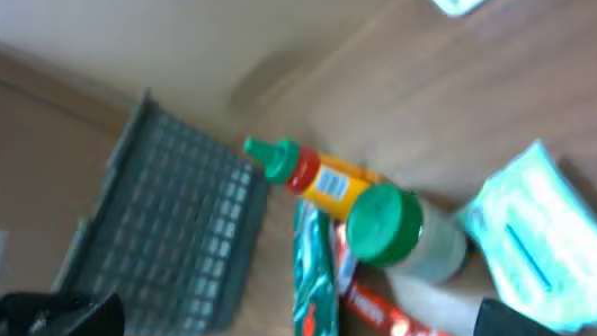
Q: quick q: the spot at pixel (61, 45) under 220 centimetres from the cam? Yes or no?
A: yes
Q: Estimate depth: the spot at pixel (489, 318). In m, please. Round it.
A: 0.09 metres
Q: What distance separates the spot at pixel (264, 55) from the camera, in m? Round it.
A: 0.79 metres
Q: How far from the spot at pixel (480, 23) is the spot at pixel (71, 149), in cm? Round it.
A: 90 centimetres
